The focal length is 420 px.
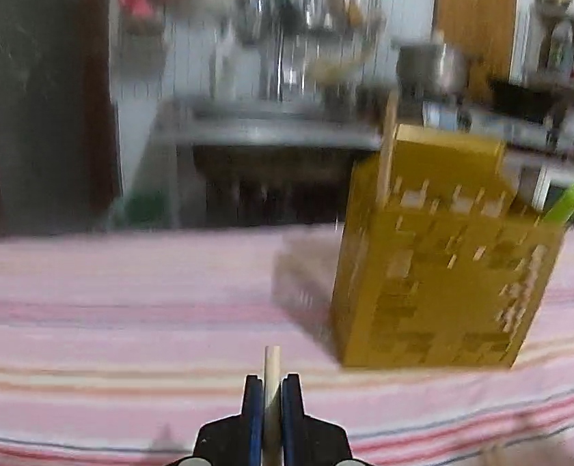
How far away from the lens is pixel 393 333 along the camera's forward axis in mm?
282

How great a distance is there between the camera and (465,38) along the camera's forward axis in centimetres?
152.8

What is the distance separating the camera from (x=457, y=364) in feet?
0.978

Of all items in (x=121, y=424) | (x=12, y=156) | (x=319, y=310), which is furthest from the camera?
(x=12, y=156)

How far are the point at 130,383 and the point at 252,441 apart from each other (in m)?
0.206

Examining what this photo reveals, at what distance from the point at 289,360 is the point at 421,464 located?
0.395ft

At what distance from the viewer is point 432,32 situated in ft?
4.966

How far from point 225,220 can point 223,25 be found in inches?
27.35

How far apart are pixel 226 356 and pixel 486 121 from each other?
1196 millimetres

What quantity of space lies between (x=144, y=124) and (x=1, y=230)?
76.8 cm

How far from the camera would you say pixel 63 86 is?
132.1 centimetres

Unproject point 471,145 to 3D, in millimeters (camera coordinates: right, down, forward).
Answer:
(145, -72, 306)

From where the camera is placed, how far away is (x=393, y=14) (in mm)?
1440

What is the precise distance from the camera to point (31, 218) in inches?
59.10

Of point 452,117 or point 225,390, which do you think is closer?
point 225,390

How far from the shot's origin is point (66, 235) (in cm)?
156.9

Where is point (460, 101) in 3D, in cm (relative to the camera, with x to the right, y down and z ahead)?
(56.3, -44.1, 125.1)

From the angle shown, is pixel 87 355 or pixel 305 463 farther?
pixel 87 355

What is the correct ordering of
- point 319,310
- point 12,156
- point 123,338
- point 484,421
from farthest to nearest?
point 12,156
point 319,310
point 123,338
point 484,421

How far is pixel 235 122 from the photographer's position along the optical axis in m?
1.053

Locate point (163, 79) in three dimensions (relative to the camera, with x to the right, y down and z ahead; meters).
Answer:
(-0.427, -0.554, 1.387)

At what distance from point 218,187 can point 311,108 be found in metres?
0.452

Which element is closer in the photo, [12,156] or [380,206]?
[380,206]
